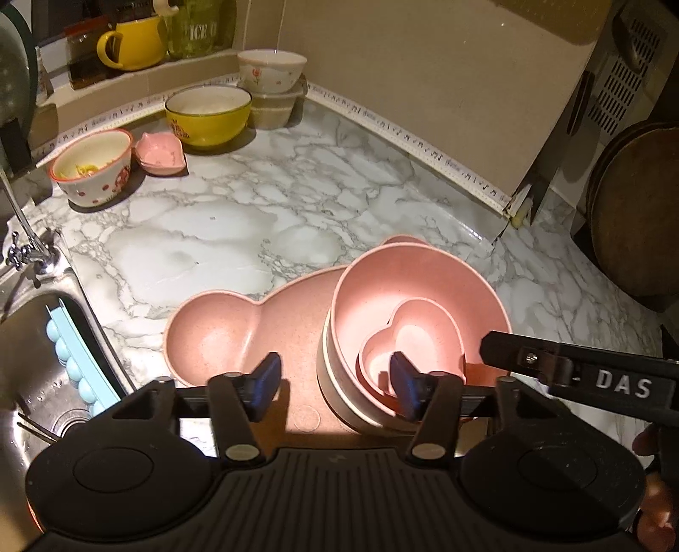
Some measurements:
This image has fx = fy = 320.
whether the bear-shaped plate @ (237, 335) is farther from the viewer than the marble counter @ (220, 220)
no
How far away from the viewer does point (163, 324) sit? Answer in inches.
The depth is 10.1 in.
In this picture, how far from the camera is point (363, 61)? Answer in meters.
Maybe 0.403 m.
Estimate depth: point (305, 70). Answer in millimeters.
The depth is 477 mm.
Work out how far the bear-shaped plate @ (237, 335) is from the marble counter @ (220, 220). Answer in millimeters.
About 176 mm, straight-line.
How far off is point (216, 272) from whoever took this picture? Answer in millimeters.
Close to 301 mm.
